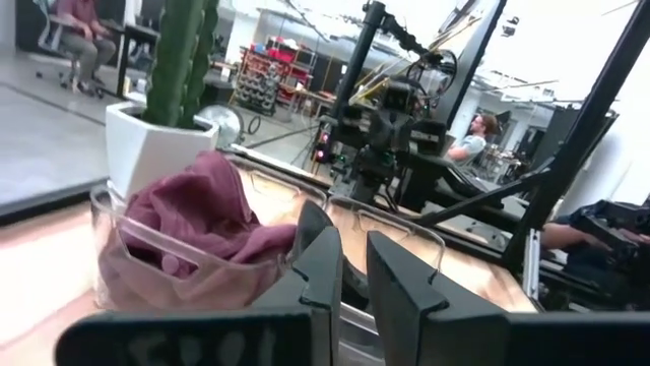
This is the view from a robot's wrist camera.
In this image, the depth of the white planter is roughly 42.6cm.
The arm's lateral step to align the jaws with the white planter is 26.1cm left.
